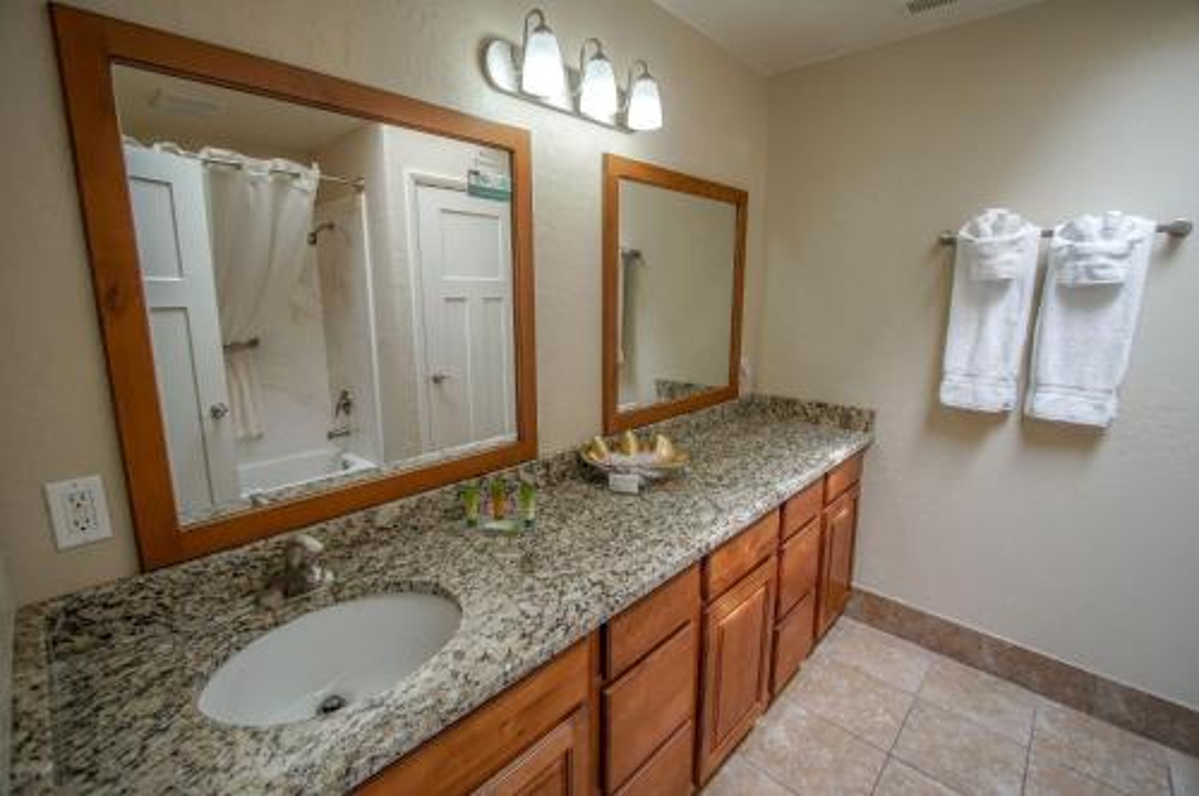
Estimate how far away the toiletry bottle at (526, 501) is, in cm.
135.8
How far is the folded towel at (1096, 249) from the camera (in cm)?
161.0
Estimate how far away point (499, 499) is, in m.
1.361
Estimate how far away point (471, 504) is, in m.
1.337
